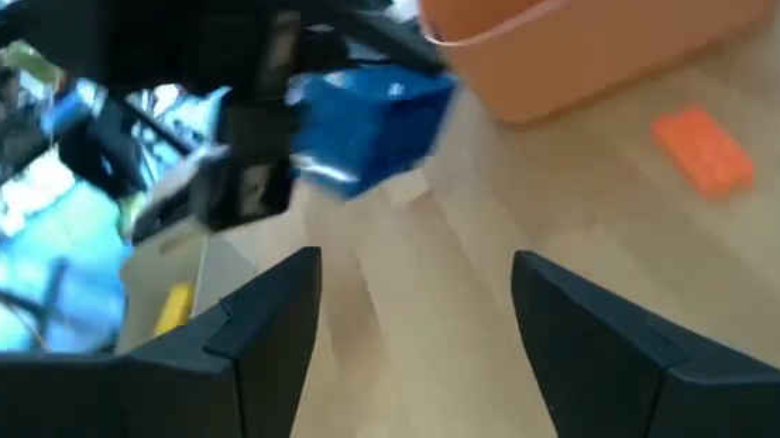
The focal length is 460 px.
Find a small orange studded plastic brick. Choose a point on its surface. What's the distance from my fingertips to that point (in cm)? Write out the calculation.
Where the fingertips would meet: at (414, 268), depth ≈ 11.0 cm
Small orange studded plastic brick: at (708, 154), depth ≈ 31.9 cm
Forward = object depth − fingertip depth = 31.9 − 11.0 = 20.9 cm
Right of the fingertips ≈ 22.8 cm
Down from the fingertips ≈ -4.4 cm
Straight-line distance = √(forward² + right² + down²) = √(20.9² + 22.8² + (-4.4)²) = 31.2 cm
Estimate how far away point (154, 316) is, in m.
0.50
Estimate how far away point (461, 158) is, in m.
0.45
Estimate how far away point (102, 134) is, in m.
2.09
